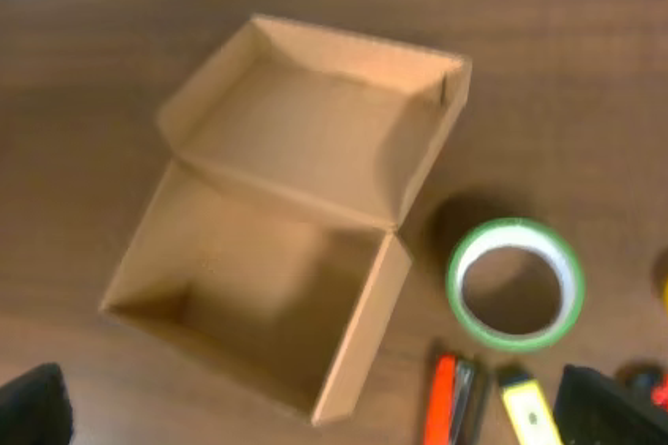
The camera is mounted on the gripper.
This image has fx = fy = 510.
Hey, how wide's the green-edged tape roll?
Roughly 8.8 cm.
